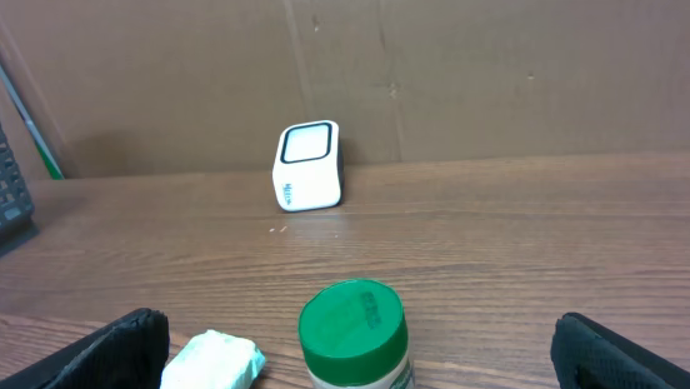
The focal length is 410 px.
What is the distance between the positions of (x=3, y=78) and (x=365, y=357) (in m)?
1.055

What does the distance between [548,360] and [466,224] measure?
19.1 cm

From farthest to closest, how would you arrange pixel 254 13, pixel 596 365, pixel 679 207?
pixel 254 13 > pixel 679 207 > pixel 596 365

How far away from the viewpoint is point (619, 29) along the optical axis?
46.6 cm

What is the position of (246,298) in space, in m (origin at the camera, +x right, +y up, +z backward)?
(-0.099, -0.105, -0.417)

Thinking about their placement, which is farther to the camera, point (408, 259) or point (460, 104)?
point (460, 104)

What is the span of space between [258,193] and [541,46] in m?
0.458

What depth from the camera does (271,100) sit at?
2.230 ft

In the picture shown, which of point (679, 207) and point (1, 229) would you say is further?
point (1, 229)

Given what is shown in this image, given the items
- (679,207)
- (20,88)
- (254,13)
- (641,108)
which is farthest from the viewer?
(20,88)

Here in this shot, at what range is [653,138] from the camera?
50.8 cm

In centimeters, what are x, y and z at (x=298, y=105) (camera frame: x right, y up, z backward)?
(-7.6, 14.6, -66.6)

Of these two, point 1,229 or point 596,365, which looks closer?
point 596,365

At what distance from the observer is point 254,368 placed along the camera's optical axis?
0.308m

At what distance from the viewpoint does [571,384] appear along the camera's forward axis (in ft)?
0.281

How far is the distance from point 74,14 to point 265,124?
410 mm

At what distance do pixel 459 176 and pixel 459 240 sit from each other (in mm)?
155

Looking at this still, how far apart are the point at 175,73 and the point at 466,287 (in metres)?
0.619

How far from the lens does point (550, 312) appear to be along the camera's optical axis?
321mm

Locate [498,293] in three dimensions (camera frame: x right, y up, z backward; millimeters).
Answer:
(134, -86, -351)

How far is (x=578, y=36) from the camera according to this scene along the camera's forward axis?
48.4 centimetres

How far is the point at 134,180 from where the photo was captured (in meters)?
0.826

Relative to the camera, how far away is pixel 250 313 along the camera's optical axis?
0.396 metres
